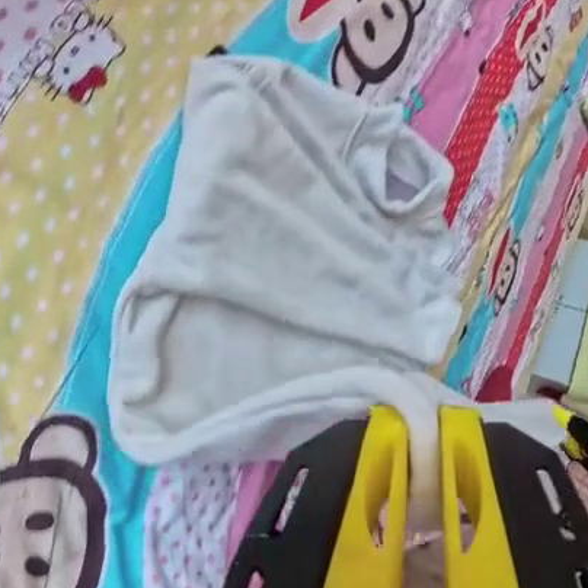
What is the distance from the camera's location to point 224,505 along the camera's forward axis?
41.5cm

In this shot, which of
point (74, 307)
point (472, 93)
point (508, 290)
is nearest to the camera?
point (74, 307)

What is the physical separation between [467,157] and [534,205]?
44.5cm

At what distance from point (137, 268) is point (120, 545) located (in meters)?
0.240

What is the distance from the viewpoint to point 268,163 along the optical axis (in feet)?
1.178

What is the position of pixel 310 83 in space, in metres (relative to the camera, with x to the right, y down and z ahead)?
(0.004, -0.192, 0.366)

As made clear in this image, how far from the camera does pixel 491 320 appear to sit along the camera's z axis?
0.889 meters

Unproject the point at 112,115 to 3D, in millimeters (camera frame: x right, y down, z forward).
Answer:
(-138, -135, 293)

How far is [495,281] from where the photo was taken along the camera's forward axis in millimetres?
865

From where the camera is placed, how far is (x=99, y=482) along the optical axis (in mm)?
316

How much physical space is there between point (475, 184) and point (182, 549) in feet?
2.308

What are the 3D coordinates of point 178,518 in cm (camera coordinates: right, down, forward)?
(-12.9, 21.1, 37.3)

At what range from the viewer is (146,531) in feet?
1.141

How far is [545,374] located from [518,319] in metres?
1.186

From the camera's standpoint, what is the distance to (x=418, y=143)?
0.508m

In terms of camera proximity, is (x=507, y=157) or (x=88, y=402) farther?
(x=507, y=157)

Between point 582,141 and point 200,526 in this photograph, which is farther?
point 582,141

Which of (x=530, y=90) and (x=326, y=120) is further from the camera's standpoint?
(x=530, y=90)

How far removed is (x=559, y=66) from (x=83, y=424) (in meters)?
1.205

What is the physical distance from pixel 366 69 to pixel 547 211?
0.853 meters

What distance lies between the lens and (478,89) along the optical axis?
635 millimetres

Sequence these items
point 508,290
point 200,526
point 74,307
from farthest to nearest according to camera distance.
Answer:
point 508,290 > point 200,526 > point 74,307

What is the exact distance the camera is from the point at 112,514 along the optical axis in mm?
323
